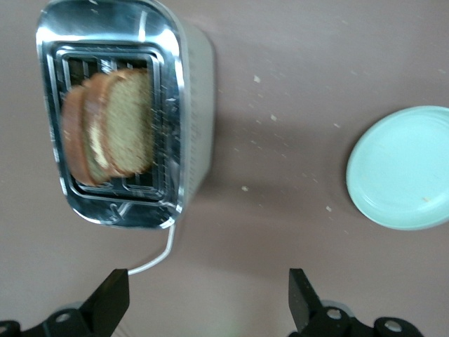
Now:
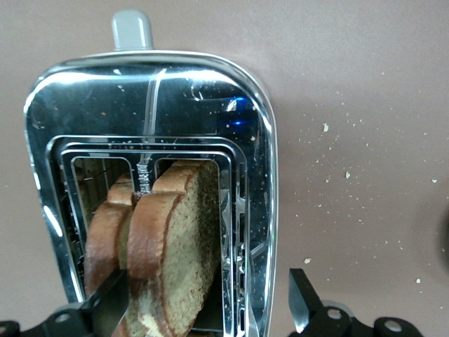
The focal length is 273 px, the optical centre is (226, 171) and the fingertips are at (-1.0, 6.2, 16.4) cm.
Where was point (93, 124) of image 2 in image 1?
[77, 33]
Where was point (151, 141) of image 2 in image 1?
[110, 46]
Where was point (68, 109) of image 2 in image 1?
[62, 22]
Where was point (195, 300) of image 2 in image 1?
[133, 159]
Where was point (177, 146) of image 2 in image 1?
[125, 50]
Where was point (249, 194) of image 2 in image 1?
[167, 81]
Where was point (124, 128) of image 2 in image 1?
[95, 37]
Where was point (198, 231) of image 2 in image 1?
[139, 115]
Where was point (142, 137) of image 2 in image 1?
[105, 44]
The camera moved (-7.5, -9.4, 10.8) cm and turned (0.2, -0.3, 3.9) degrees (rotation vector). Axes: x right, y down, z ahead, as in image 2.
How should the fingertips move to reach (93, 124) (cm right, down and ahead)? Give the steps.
Same point in image 1: (77, 33)
Lens distortion: small
With the camera's turn undone = (77, 33) rotated by (-0.2, 0.3, -3.9) degrees = (70, 45)
Shift in y = 45 − 124 = -79 px
Pixels from centre = 45 − 171 = -126 px
Depth = (focal length × move down − pixels from centre × move ahead) ÷ shift = (273 × (-9.4) − (-126) × 10.8) ÷ (-79) = (-2566.2 − (-1360.8)) ÷ (-79) = -1205.4 ÷ (-79) = 15.3 cm
Right of the camera = (x − centre x) × depth ÷ focal length = (93 − 226) × 15.3 ÷ 273 = -7.5 cm
Down from the camera = (y − centre y) × depth ÷ focal length = (124 − 171) × 15.3 ÷ 273 = -2.6 cm
From the fingertips = (right, down, depth) − fingertips = (-7.5, -2.6, 15.3) − (-1.0, 6.2, 16.4) = (-6.5, -8.8, -1.1) cm
Would closing now pinch that exact spot? no
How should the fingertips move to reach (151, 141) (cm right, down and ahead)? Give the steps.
Same point in image 1: (110, 46)
Lens distortion: small
With the camera's turn undone = (110, 46) rotated by (-0.2, 0.3, -3.9) degrees = (104, 56)
Shift in y = 56 − 141 = -85 px
Pixels from centre = 56 − 171 = -115 px
Depth = (focal length × move down − pixels from centre × move ahead) ÷ shift = (273 × (-9.4) − (-115) × 10.8) ÷ (-85) = (-2566.2 − (-1242)) ÷ (-85) = -1324.2 ÷ (-85) = 15.6 cm
Right of the camera = (x − centre x) × depth ÷ focal length = (151 − 226) × 15.6 ÷ 273 = -4.3 cm
Down from the camera = (y − centre y) × depth ÷ focal length = (141 − 171) × 15.6 ÷ 273 = -1.7 cm
From the fingertips = (right, down, depth) − fingertips = (-4.3, -1.7, 15.6) − (-1.0, 6.2, 16.4) = (-3.3, -7.9, -0.8) cm
Would closing now pinch that exact spot? no
